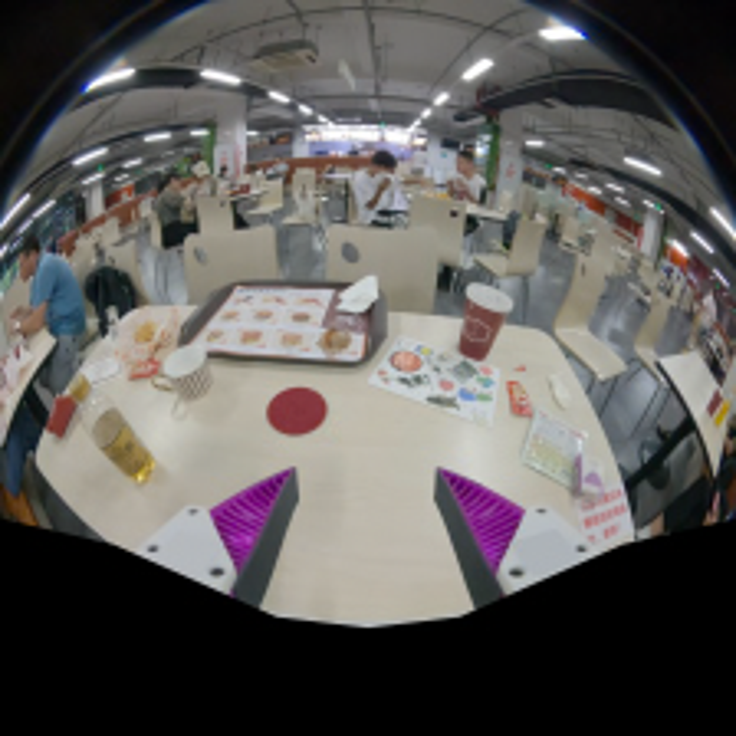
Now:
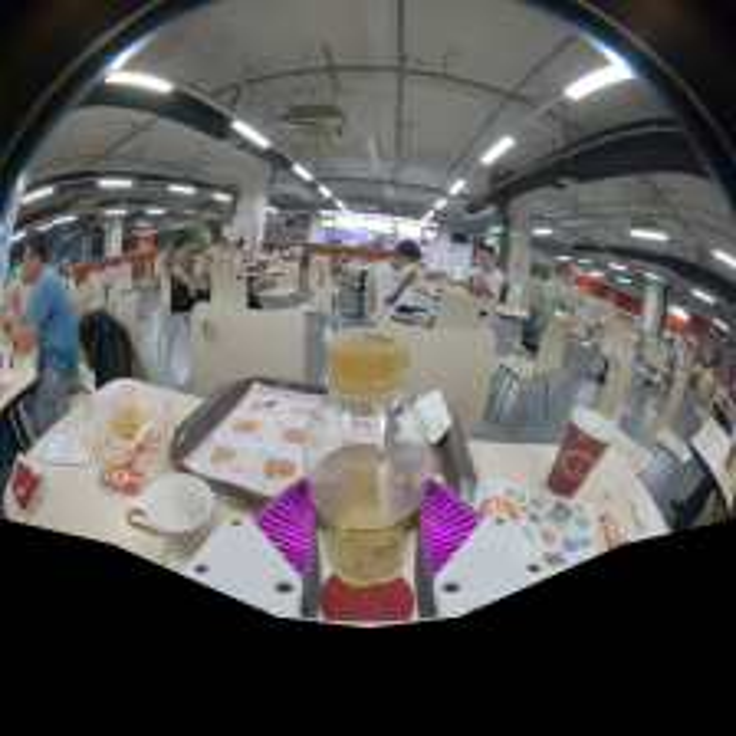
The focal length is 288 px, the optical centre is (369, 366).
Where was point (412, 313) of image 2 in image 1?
[392, 216]
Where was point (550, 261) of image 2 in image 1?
[546, 171]
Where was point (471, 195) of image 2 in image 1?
[458, 106]
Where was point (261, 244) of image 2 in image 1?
[244, 167]
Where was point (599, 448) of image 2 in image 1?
[493, 317]
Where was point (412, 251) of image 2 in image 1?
[386, 160]
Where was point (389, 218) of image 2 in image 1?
[375, 127]
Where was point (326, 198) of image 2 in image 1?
[308, 115]
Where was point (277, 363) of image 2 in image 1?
[256, 269]
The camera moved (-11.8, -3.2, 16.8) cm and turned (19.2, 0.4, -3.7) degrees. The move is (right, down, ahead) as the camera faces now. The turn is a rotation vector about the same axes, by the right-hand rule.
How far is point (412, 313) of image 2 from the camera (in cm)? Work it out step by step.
Same point in image 1: (392, 216)
Lens distortion: too large to triangulate
Estimated depth ≈ 243.2 cm
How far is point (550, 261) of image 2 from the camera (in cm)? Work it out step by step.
Same point in image 1: (546, 171)
Lens distortion: too large to triangulate
Estimated depth ≈ 595.5 cm
